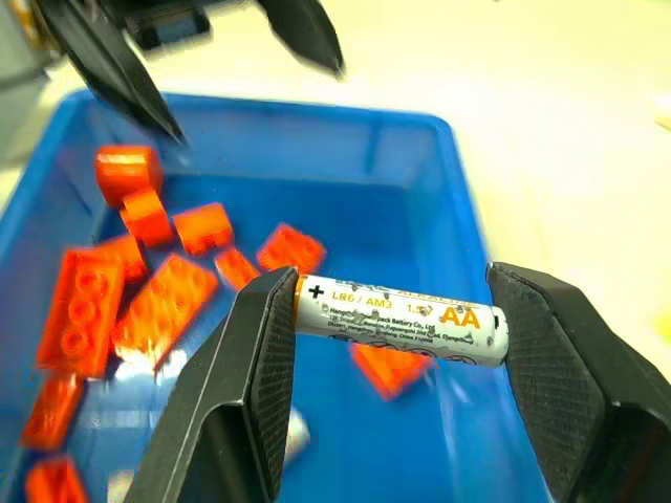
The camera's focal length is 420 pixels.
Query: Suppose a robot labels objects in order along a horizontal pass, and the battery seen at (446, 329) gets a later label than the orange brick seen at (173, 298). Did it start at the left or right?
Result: left
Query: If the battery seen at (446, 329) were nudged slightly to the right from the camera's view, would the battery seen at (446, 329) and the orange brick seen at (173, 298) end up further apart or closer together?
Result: further apart
